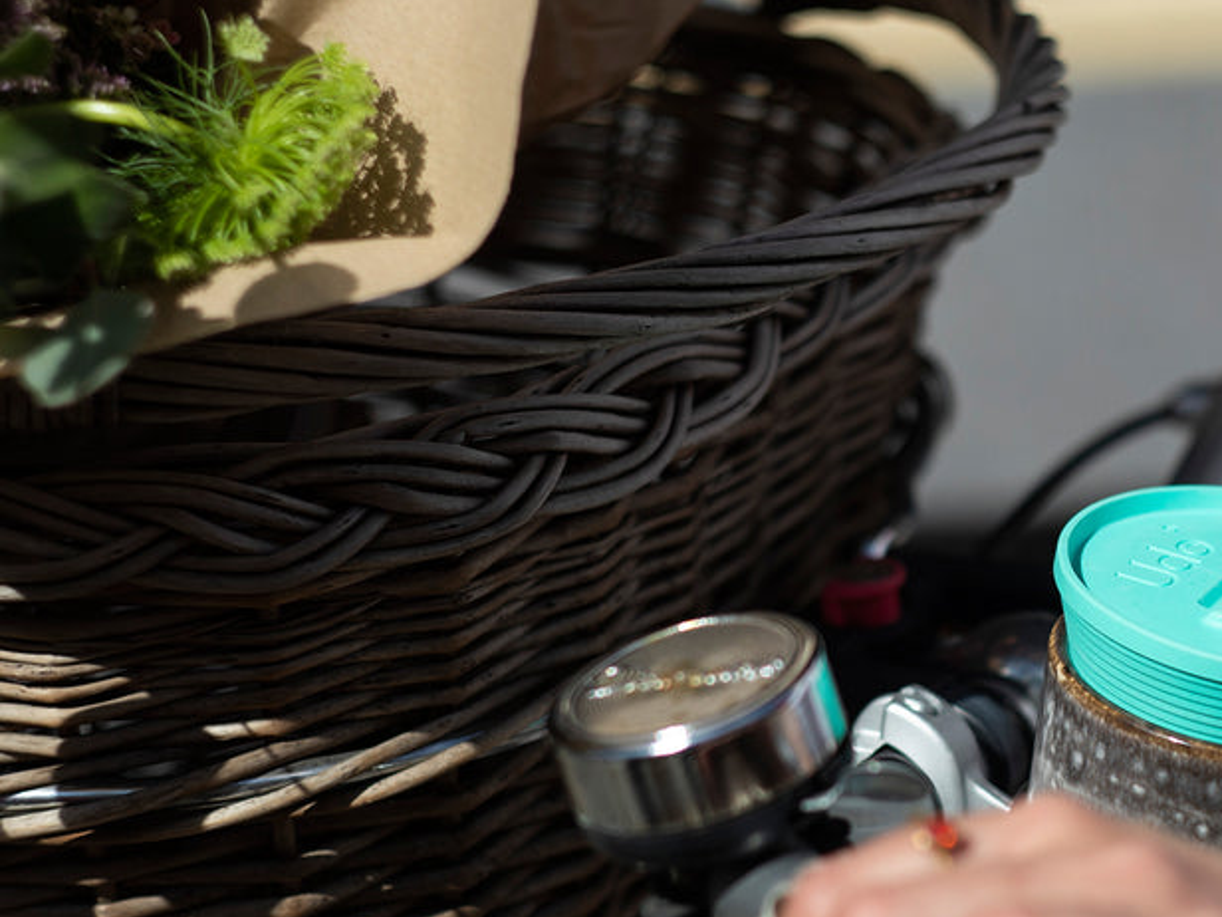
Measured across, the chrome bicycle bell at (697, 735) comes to 2.3 inches.
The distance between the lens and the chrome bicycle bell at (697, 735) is 21.5 inches.
